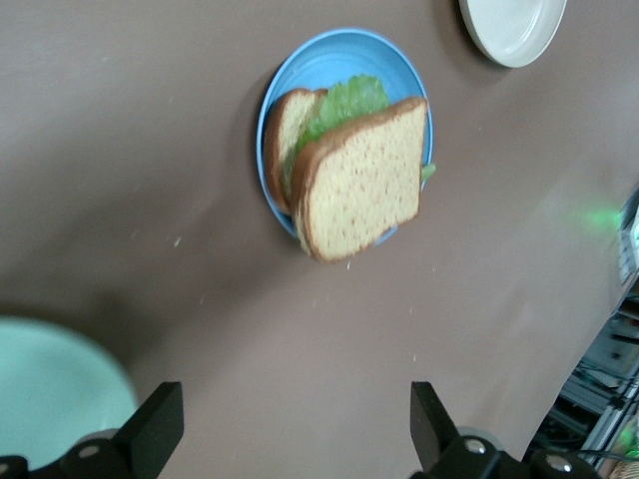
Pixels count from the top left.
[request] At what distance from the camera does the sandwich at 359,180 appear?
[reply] Somewhere near 310 millimeters.
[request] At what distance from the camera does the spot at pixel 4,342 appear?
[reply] Somewhere near 247 millimeters.
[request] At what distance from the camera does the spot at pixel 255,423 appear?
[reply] Somewhere near 394 millimeters.
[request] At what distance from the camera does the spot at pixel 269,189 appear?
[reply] Somewhere near 321 millimeters.
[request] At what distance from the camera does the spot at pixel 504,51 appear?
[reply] Somewhere near 457 millimeters.
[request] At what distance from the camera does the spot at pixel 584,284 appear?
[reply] Somewhere near 775 millimeters.
